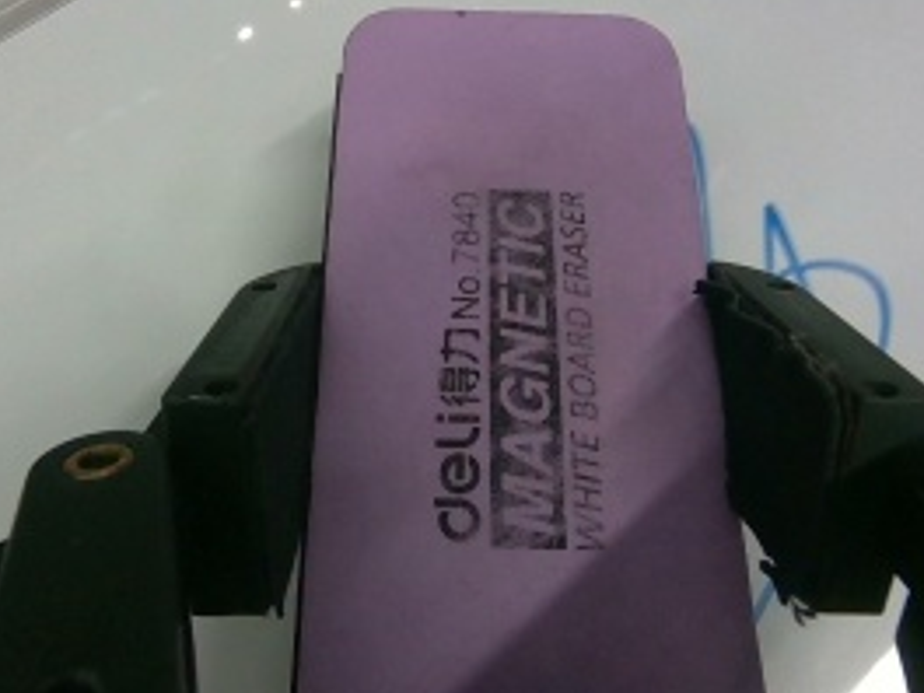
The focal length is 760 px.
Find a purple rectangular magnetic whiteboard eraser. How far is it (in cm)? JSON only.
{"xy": [526, 586], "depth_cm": 7.7}
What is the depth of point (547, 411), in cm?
8.4
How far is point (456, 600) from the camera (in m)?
0.076
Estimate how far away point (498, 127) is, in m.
0.098
